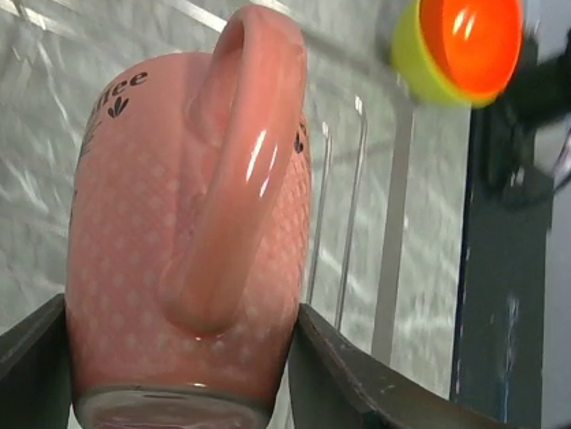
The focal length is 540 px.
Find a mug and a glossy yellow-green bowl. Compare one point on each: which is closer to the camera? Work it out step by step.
Mug: pixel (189, 223), depth ≈ 11.1 cm
Glossy yellow-green bowl: pixel (413, 60), depth ≈ 43.5 cm
Depths: 11.1 < 43.5
Answer: mug
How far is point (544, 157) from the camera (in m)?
0.574
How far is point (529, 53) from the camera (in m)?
0.575
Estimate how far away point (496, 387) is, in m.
0.485
